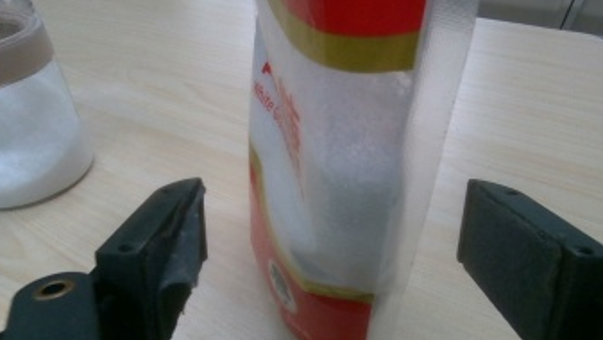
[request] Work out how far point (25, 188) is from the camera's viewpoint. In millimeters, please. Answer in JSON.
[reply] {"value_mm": 222}
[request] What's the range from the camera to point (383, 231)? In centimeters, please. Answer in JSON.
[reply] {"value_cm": 10.0}
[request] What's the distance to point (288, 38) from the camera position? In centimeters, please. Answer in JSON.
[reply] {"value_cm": 9.0}
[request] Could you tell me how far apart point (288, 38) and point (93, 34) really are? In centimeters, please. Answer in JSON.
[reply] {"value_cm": 44.6}
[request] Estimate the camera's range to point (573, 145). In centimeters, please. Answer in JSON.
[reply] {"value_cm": 28.9}
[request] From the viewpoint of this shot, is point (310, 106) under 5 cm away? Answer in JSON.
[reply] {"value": false}
